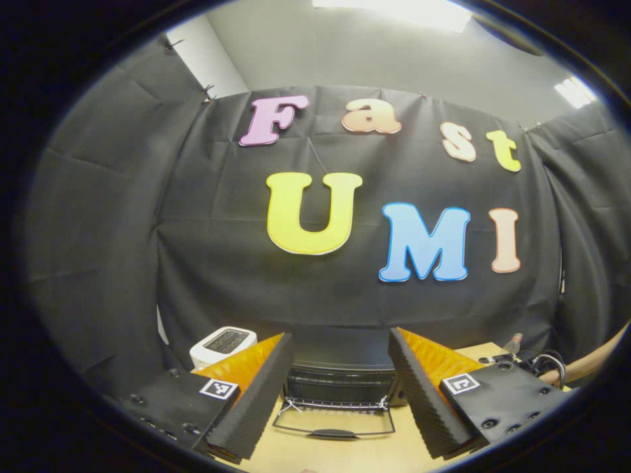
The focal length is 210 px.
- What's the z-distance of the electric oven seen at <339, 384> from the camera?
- 432 mm
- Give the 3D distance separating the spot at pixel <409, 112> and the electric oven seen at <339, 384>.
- 1200 mm
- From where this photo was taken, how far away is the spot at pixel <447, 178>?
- 684 mm
